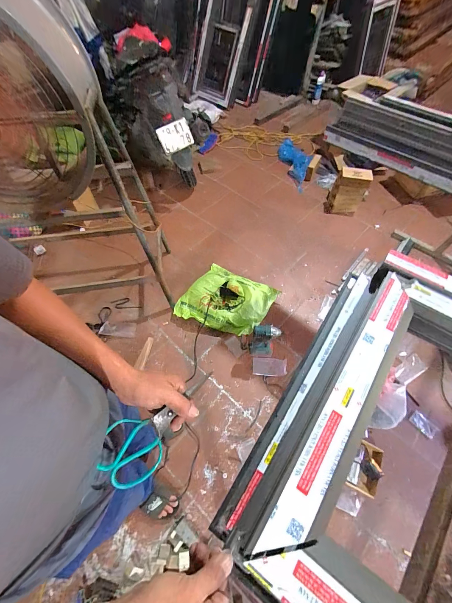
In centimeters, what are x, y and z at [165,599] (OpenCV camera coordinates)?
(-6.6, 32.4, 28.8)

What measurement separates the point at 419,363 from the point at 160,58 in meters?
2.056

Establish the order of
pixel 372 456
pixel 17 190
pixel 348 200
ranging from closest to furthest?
pixel 17 190 < pixel 372 456 < pixel 348 200

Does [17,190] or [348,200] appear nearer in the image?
[17,190]

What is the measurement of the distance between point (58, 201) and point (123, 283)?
45.2cm

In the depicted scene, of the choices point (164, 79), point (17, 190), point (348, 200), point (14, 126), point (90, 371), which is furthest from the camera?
point (348, 200)

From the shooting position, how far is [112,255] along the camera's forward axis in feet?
5.768

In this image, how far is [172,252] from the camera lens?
1.701 m

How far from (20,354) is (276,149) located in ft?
8.484

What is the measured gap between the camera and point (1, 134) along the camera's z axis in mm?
806

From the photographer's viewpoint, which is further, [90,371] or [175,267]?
[175,267]

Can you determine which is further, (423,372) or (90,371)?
(423,372)

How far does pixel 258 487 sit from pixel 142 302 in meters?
1.276

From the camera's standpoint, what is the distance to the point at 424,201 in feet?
6.855

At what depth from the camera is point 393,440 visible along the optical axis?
1209mm

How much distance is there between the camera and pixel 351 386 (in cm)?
42.2

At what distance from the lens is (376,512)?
1055 mm

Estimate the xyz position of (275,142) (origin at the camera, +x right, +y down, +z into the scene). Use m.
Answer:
(0.442, -1.425, 2.370)

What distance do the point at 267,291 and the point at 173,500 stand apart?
1.061m

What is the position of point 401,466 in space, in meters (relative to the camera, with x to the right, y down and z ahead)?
(0.767, 0.723, 1.159)

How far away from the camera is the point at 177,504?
3.472 ft

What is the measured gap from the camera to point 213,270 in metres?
1.648

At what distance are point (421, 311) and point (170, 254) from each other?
142.6 centimetres
